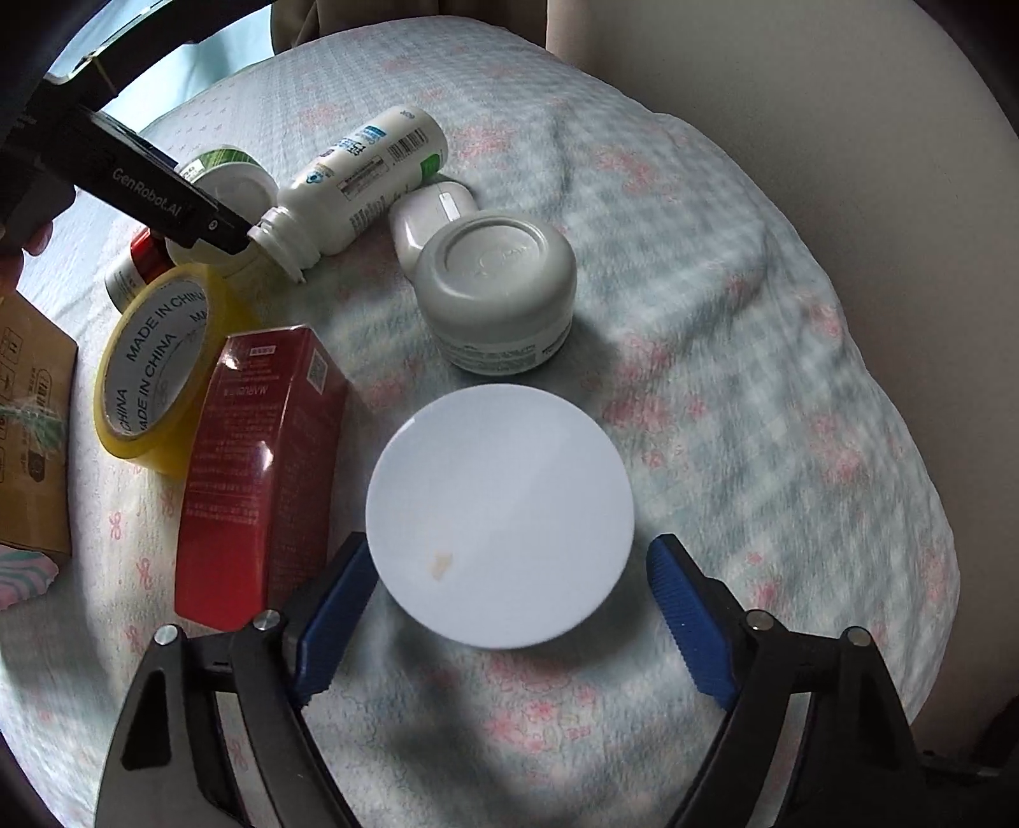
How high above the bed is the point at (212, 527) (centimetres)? ~3.0 cm
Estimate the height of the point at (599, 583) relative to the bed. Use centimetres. ~3.8 cm
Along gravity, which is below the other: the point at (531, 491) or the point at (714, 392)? The point at (714, 392)
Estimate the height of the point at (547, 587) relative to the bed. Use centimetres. ~3.7 cm
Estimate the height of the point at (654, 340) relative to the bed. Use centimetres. ~0.0 cm
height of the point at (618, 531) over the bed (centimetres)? ~3.9 cm
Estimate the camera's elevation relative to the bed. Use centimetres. ~13.0 cm
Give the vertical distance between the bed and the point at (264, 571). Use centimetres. ~3.0 cm
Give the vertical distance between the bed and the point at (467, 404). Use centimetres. ~3.5 cm
